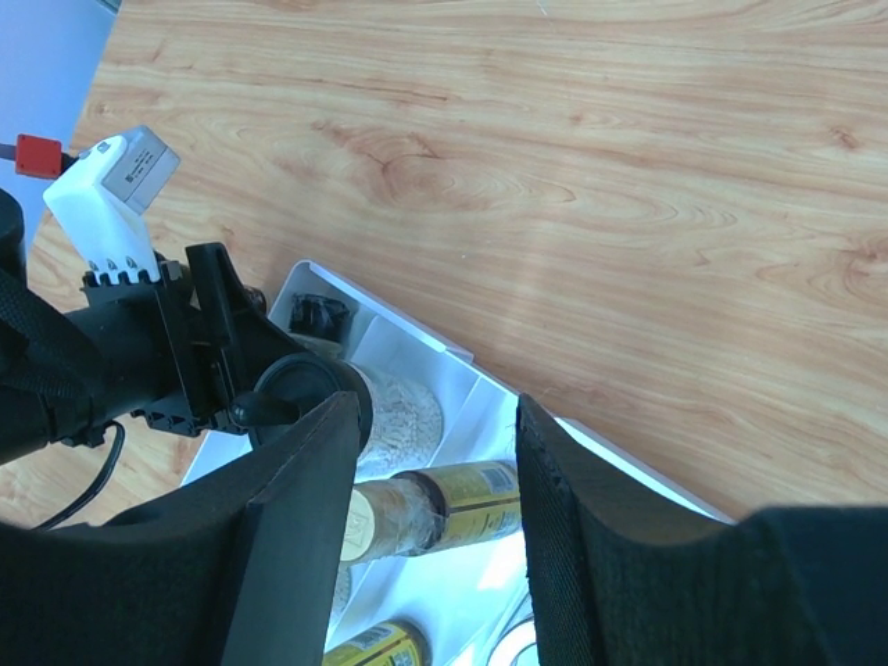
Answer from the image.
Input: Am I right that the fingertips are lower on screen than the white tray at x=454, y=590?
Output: no
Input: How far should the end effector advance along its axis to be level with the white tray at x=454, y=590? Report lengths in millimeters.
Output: 30
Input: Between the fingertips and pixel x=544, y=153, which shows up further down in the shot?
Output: the fingertips
